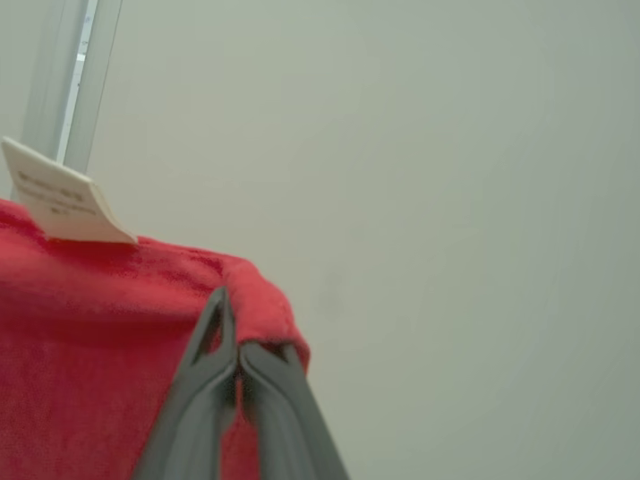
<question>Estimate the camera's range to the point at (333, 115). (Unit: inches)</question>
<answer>20.7 in, roughly.</answer>
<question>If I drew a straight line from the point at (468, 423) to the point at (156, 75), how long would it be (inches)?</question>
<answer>Roughly 20.9 in in a straight line.</answer>
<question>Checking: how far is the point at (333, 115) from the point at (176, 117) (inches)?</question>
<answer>Around 7.1 in, point to point.</answer>
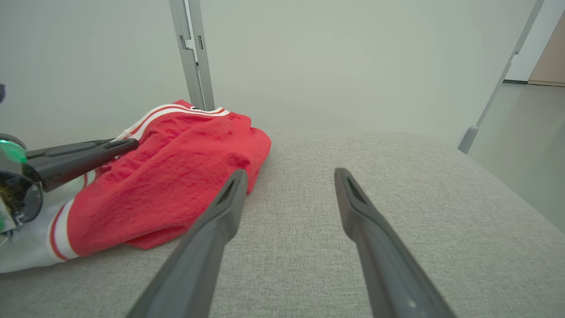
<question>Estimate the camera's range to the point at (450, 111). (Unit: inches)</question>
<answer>30.1 in, roughly.</answer>
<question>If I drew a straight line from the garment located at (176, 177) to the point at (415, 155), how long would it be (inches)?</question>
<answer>Roughly 14.1 in in a straight line.</answer>
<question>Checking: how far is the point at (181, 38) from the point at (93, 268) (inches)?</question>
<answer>Around 25.0 in, point to point.</answer>
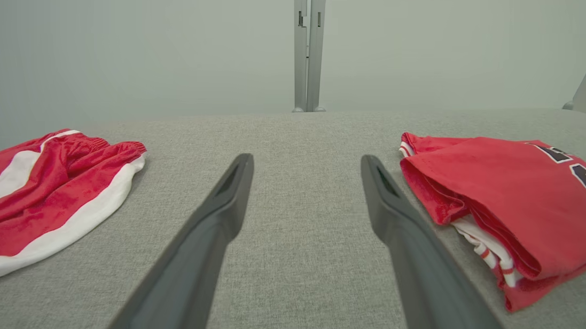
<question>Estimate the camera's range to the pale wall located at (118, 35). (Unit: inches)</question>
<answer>24.7 in, roughly.</answer>
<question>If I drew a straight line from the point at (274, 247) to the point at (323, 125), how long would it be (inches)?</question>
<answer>Roughly 9.3 in in a straight line.</answer>
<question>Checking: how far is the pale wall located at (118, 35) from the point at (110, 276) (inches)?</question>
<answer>Around 25.8 in, point to point.</answer>
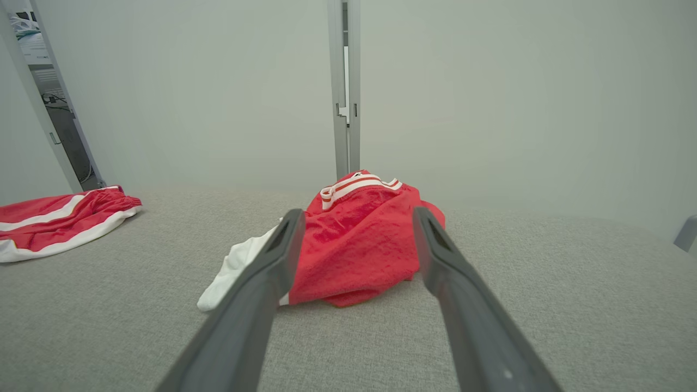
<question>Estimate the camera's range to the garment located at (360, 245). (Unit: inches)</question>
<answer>10.4 in, roughly.</answer>
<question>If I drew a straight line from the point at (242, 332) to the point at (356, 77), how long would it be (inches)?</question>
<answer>Roughly 29.8 in in a straight line.</answer>
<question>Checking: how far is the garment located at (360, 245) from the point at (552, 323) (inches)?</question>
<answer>Around 7.7 in, point to point.</answer>
